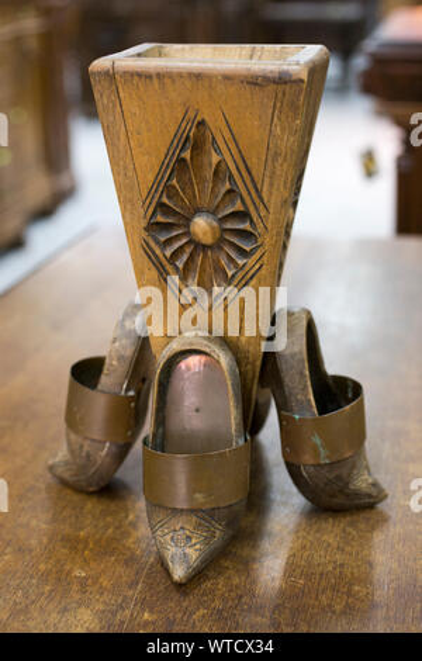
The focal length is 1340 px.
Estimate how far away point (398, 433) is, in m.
0.954
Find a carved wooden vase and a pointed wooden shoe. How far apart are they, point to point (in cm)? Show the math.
Carved wooden vase: pixel (208, 166), depth ≈ 78.5 cm
Pointed wooden shoe: pixel (194, 454), depth ≈ 78.8 cm
Difference in the image plane ≈ 16.9 cm
Depth difference = 78.8 − 78.5 = 0.3 cm
Distance = √(difference in the image plane² + depth difference²) = √(16.9² + 0.3²) = 16.9 cm
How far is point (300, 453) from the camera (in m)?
0.831
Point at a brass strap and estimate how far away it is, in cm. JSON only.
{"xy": [196, 477], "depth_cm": 79.0}
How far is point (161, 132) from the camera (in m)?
0.775
